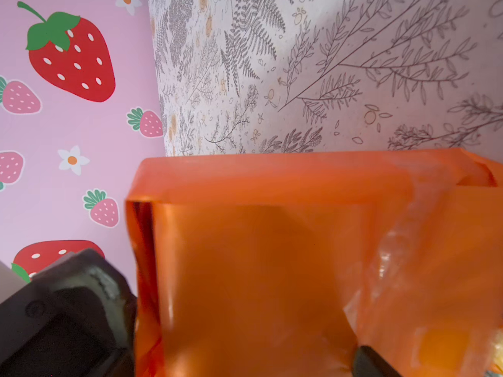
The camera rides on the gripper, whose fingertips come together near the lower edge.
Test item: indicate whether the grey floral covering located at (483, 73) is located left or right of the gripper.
Right.
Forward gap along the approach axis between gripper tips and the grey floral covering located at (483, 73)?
60mm.
